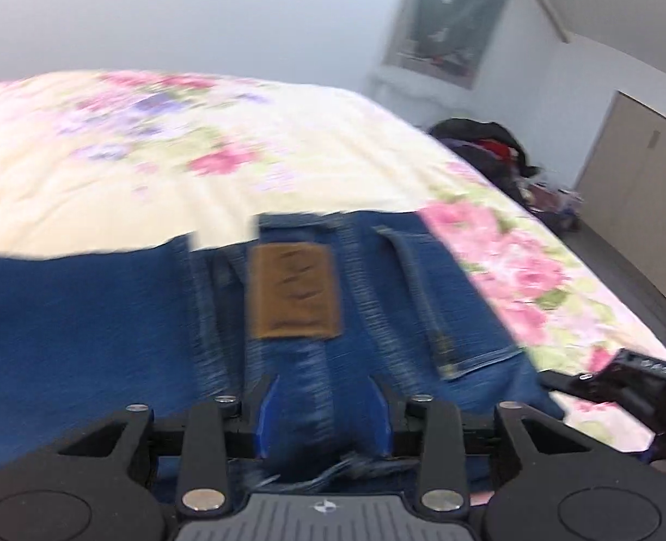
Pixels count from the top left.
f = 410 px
The distance between the lens and the point at (517, 162) is 2.549 metres.
The distance from the camera to the point at (359, 155) is 0.613 metres.
The straight-line distance between the point at (359, 155) and the point at (514, 307) is 0.337 metres.
The point at (194, 207) sits 0.393 metres from the camera.
